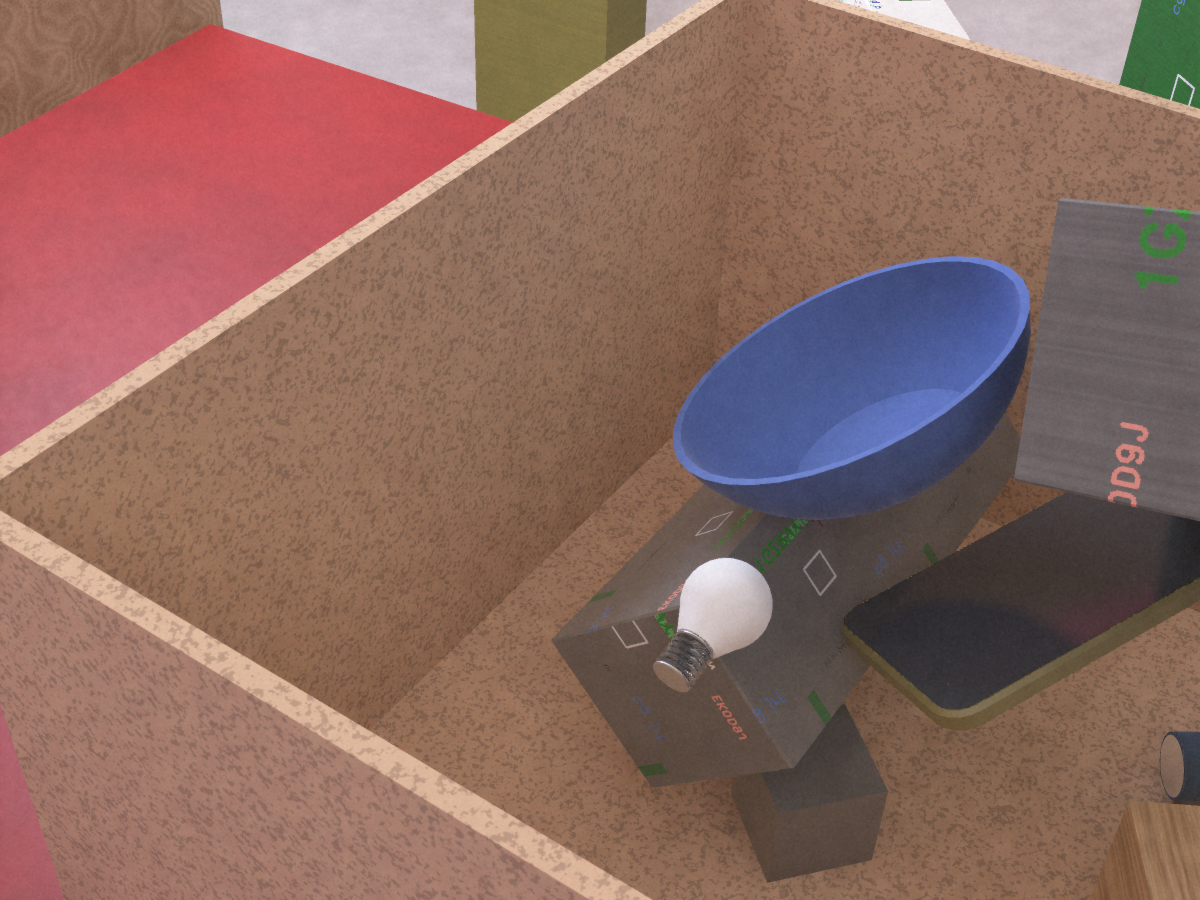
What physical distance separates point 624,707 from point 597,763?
0.217ft

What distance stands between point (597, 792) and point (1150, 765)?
21.7 centimetres

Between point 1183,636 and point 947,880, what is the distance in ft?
0.568

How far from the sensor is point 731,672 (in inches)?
20.04

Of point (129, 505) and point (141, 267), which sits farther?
point (141, 267)

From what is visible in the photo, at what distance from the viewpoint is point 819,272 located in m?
0.700

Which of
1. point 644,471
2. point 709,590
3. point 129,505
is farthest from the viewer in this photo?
point 644,471

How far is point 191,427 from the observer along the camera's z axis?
1.492 feet

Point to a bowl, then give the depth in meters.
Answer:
(861,390), 0.574 meters

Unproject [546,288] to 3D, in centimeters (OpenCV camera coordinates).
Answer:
(-2.0, -6.1, 59.9)

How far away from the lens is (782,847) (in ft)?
1.829

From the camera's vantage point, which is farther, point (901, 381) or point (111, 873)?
point (901, 381)

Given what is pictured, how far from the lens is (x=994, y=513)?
716 mm

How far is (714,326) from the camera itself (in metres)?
0.751

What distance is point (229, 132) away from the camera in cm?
97.6

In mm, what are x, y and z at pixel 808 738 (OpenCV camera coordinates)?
(69, 96, 524)

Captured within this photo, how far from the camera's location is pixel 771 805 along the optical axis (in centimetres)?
55.0

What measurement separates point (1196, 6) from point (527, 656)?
35.7 centimetres
